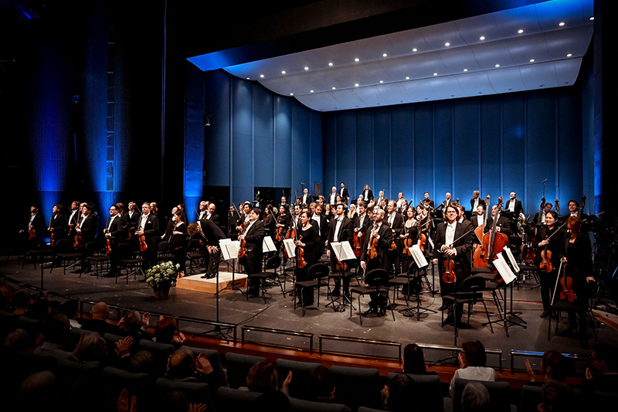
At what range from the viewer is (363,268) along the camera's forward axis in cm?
675

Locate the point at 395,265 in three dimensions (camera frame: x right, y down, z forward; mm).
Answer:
(1832, 1254, 8203)

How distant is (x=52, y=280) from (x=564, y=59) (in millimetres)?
16802

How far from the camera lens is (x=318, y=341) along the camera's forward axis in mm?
5070

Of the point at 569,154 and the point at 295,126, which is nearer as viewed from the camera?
the point at 569,154

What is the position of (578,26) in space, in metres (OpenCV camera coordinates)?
(7.78, -5.18, 11.25)

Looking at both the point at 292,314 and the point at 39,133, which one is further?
the point at 39,133

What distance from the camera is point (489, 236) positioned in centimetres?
643

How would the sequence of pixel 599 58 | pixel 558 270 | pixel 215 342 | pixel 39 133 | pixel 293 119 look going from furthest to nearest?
1. pixel 293 119
2. pixel 39 133
3. pixel 599 58
4. pixel 558 270
5. pixel 215 342

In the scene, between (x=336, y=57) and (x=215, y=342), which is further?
(x=336, y=57)

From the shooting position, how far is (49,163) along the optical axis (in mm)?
12492

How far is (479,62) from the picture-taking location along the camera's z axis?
13961 mm

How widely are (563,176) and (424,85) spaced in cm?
700

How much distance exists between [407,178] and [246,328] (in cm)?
1654

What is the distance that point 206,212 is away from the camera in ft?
32.4

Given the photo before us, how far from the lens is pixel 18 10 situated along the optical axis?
30.0 feet

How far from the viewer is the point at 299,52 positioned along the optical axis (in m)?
13.8

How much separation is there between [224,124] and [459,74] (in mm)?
9587

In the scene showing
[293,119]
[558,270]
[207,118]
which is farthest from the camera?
[293,119]

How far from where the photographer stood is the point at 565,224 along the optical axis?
5.90 m

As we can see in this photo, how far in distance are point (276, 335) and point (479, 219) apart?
19.7 ft

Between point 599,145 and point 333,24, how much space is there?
695 centimetres

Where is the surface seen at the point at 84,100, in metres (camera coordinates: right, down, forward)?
(-7.32, -3.43, 12.70)
